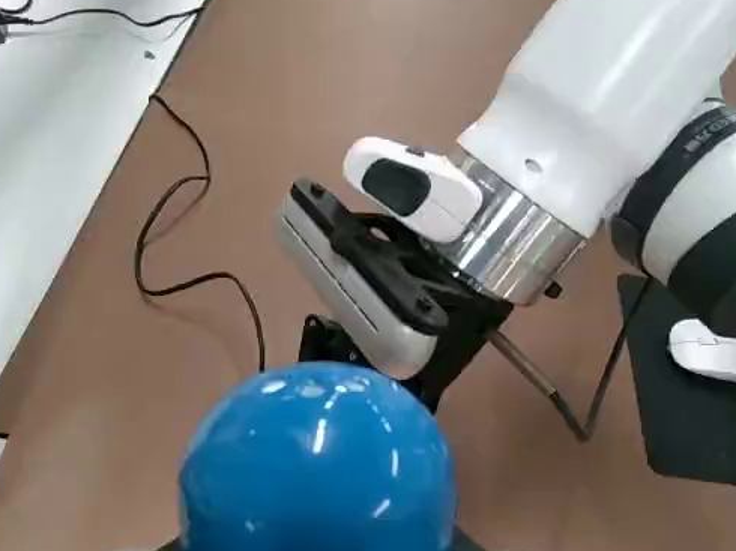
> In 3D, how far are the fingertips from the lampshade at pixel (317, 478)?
0.054 m, roughly.
